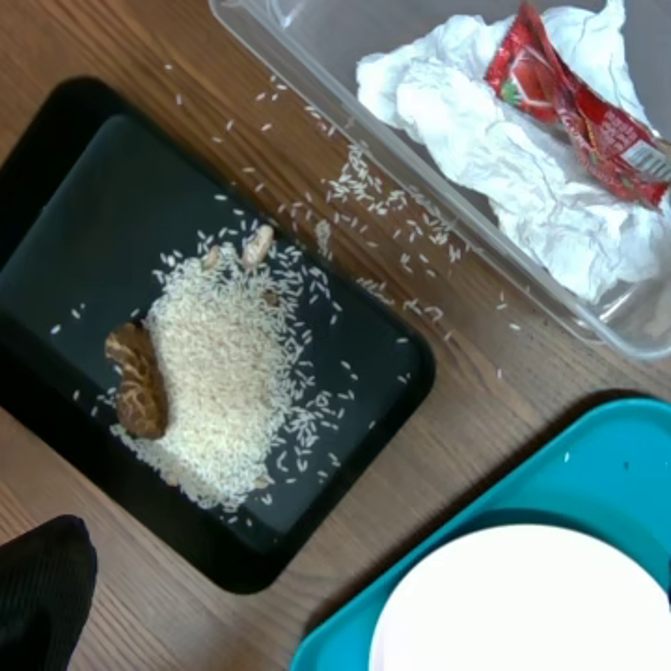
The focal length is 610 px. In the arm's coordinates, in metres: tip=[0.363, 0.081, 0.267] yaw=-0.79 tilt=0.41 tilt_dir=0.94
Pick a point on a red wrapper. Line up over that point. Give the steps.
Red wrapper: at (634, 161)
Going straight down, the gripper lands at: (416, 374)
Error right in the picture ≈ 0.108 m
Error up in the picture ≈ 0.114 m
Picture right, in the arm's axes = (cos(yaw), sin(yaw)) = (cos(-0.79), sin(-0.79)) = (0.704, -0.710)
Picture up, in the arm's axes = (-sin(yaw), cos(yaw)) = (0.710, 0.704)
Move = error right × picture right + error up × picture up = 0.108 × (0.704, -0.710) + 0.114 × (0.710, 0.704) = (0.157, 0.004) m
Target = tip + move = (0.363, 0.081) + (0.157, 0.004) = (0.520, 0.085) m
Distance to move = √(0.157² + 0.004²) = 0.157 m
Lined up to begin with (within 0.02 m)? 0.157 ≥ 0.02, so no
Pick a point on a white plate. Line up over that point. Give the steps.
White plate: at (526, 597)
Going straight down, the gripper lands at: (416, 374)
Error right in the picture ≈ 0.068 m
Error up in the picture ≈ -0.133 m
Picture right, in the arm's axes = (cos(yaw), sin(yaw)) = (cos(-0.79), sin(-0.79)) = (0.704, -0.710)
Picture up, in the arm's axes = (-sin(yaw), cos(yaw)) = (0.710, 0.704)
Move = error right × picture right + error up × picture up = 0.068 × (0.704, -0.710) + (-0.133) × (0.710, 0.704) = (-0.047, -0.142) m
Target = tip + move = (0.363, 0.081) + (-0.047, -0.142) = (0.316, -0.061) m
Distance to move = √((-0.047)² + (-0.142)²) = 0.150 m
Lined up to begin with (within 0.02 m)? 0.150 ≥ 0.02, so no
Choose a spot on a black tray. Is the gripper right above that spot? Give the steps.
Black tray: at (99, 202)
Going straight down, the gripper lands at: (416, 374)
Error right in the picture ≈ -0.198 m
Error up in the picture ≈ 0.102 m
Picture right, in the arm's axes = (cos(yaw), sin(yaw)) = (cos(-0.79), sin(-0.79)) = (0.704, -0.710)
Picture up, in the arm's axes = (-sin(yaw), cos(yaw)) = (0.710, 0.704)
Move = error right × picture right + error up × picture up = -0.198 × (0.704, -0.710) + 0.102 × (0.710, 0.704) = (-0.067, 0.212) m
Target = tip + move = (0.363, 0.081) + (-0.067, 0.212) = (0.296, 0.293) m
Distance to move = √((-0.067)² + 0.212²) = 0.222 m
Lined up (within 0.02 m)? 0.222 ≥ 0.02, so no
